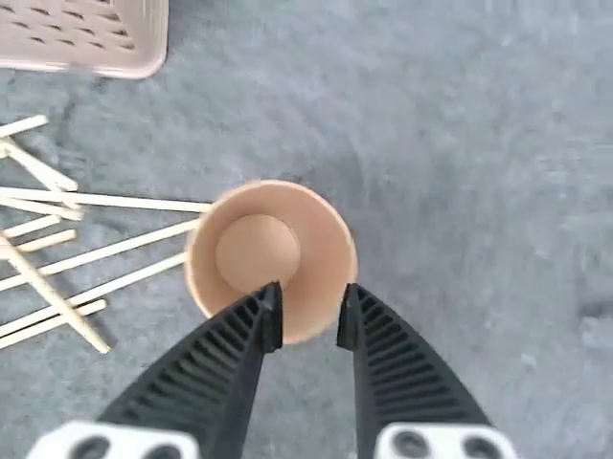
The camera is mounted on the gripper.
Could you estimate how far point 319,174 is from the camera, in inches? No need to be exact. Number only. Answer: 11
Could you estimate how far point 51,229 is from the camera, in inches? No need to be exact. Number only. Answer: 10
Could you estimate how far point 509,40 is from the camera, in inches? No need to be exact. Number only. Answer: 12
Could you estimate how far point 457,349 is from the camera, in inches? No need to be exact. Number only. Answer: 11
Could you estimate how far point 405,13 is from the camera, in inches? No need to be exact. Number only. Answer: 12
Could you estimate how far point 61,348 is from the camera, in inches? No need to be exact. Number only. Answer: 10
